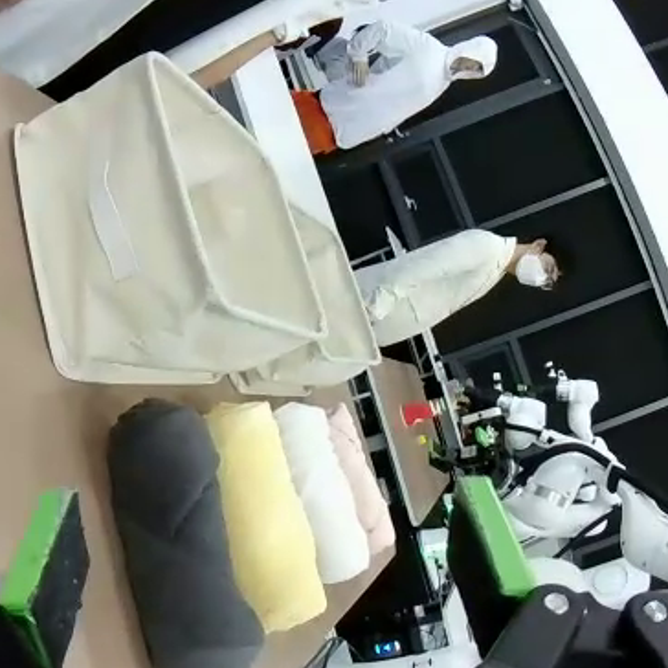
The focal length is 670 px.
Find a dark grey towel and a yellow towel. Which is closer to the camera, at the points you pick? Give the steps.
Dark grey towel: at (204, 634), depth ≈ 41.1 cm
Yellow towel: at (268, 533), depth ≈ 57.0 cm
Compare the depths: 41.1 < 57.0
Closer to the camera: dark grey towel
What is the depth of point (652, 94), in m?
3.54
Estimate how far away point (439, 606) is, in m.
2.12
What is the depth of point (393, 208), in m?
4.27
